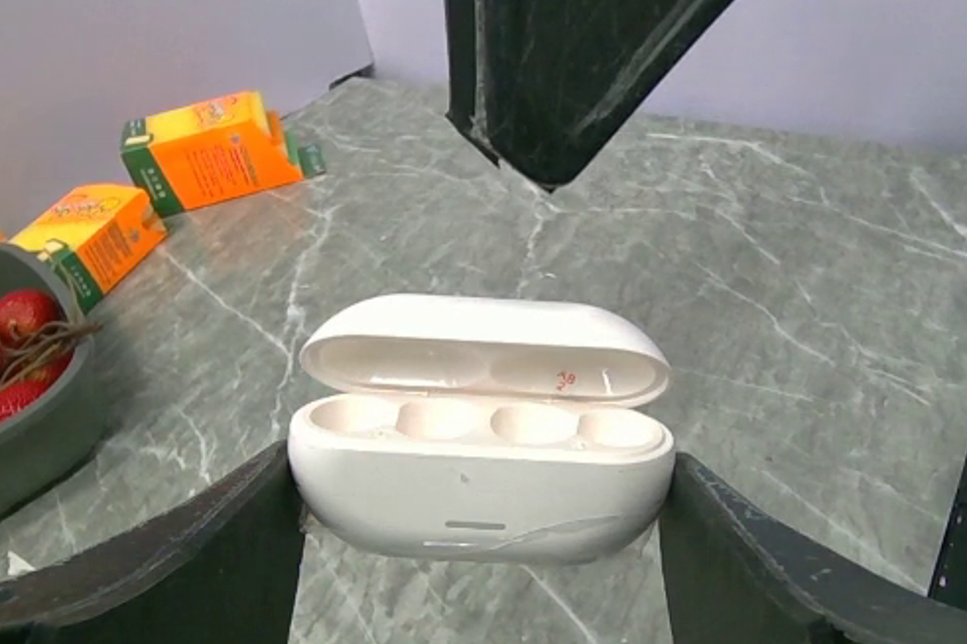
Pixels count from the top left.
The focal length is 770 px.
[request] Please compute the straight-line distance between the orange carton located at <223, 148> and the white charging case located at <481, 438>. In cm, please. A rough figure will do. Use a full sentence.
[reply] The orange carton located at <223, 148> and the white charging case located at <481, 438> are 64 centimeters apart.
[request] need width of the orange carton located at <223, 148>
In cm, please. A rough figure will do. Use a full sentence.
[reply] The breadth of the orange carton located at <223, 148> is about 9 centimeters.
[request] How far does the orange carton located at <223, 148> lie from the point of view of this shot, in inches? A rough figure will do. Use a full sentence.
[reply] The camera is separated from the orange carton located at <223, 148> by 27 inches.
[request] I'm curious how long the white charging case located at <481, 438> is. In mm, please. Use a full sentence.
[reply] The real-world length of the white charging case located at <481, 438> comes to approximately 65 millimeters.
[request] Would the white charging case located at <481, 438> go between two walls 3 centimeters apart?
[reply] no
